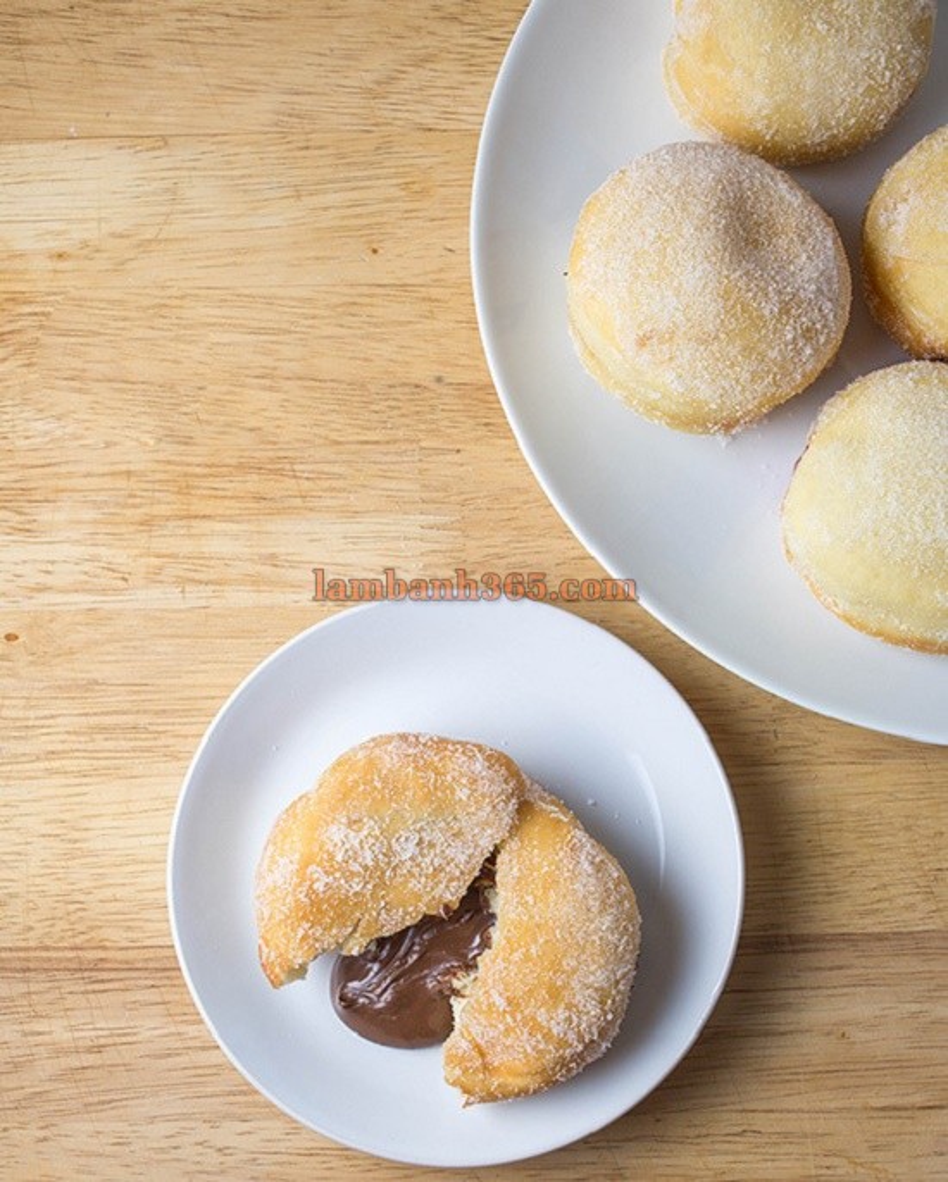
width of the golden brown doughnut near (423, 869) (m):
0.106
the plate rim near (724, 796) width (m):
0.163
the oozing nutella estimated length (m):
0.056
